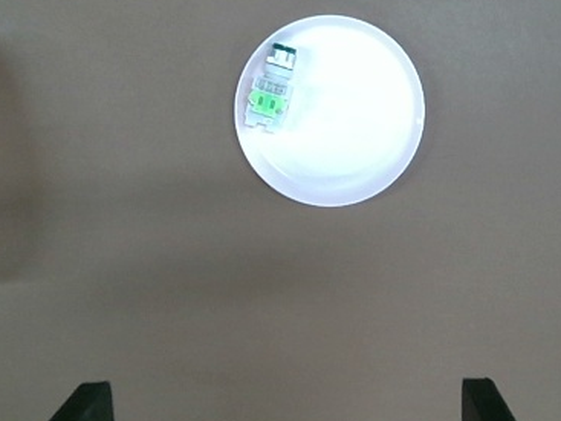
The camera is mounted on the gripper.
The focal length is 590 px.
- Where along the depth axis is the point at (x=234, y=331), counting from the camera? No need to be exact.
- Close to 64 cm.
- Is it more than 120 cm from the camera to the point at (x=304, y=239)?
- no
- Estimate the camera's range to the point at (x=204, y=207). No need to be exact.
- Estimated at 62 cm.
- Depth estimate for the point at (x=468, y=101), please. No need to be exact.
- 57 cm from the camera.
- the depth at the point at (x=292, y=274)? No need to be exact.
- It's about 62 cm away.
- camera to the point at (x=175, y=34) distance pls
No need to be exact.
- The camera is 59 cm from the point at (x=175, y=34).
